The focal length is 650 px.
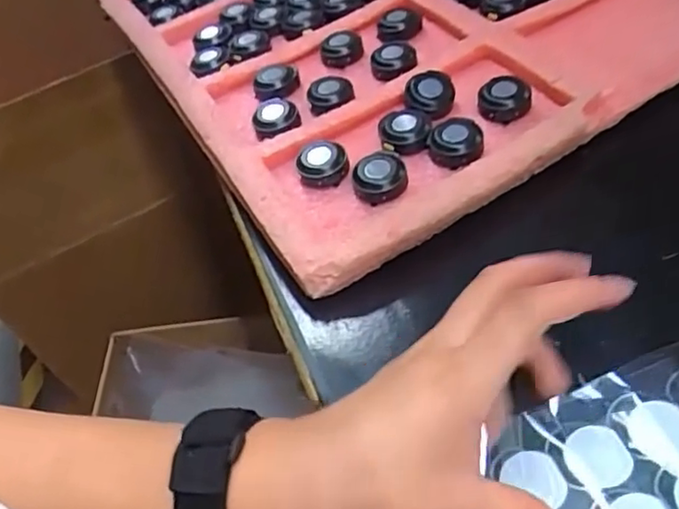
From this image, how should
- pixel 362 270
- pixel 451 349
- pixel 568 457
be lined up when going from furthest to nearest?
pixel 362 270 > pixel 568 457 > pixel 451 349

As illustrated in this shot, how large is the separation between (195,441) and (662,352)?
0.193 meters

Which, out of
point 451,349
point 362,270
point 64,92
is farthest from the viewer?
point 64,92

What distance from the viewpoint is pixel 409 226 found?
0.312 metres

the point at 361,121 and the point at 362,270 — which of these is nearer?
the point at 362,270

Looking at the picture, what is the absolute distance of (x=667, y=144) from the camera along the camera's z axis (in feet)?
1.179

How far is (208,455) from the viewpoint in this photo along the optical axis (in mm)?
234

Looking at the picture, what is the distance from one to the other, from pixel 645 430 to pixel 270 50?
1.102 ft

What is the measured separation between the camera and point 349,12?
0.457 meters

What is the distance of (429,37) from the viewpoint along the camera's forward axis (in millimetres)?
435

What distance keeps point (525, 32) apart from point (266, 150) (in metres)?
0.178

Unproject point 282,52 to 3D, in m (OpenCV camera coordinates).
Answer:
(-0.039, -0.140, 0.449)

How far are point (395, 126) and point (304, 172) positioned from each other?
0.187 feet

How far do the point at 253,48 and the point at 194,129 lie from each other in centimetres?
9.0

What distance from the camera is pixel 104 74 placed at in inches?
29.96

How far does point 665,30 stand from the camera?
15.06 inches

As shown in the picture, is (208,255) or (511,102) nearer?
(511,102)

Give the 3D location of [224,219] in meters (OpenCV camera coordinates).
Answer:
(-0.161, -0.049, 0.902)

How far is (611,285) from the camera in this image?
0.223 metres

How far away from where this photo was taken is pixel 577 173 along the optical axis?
0.348 m

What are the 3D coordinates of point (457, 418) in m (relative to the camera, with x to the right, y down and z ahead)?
(0.039, 0.054, 0.212)

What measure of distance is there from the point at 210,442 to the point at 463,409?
0.307 ft

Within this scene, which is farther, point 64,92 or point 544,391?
point 64,92
